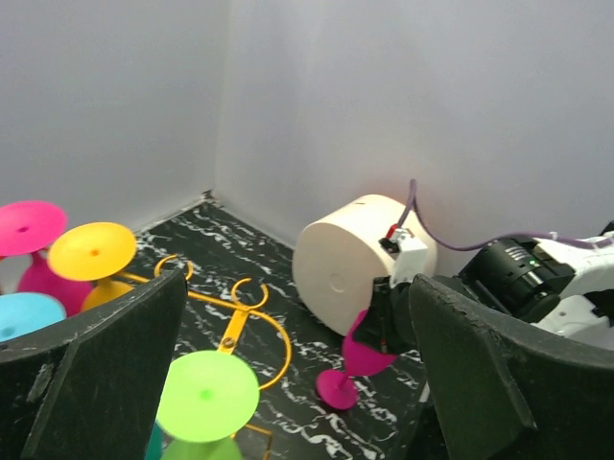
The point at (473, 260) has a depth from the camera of 16.0 inches.
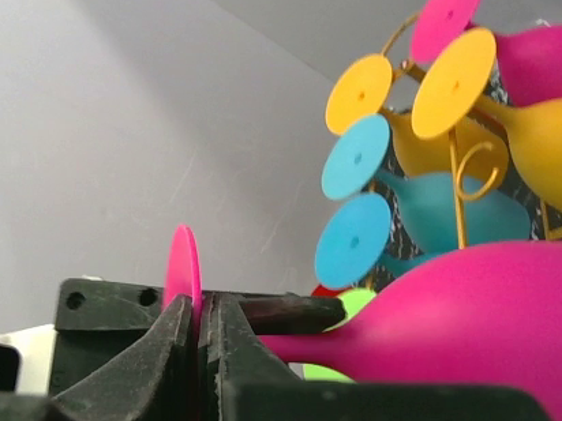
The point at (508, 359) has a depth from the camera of 6.3 inches.
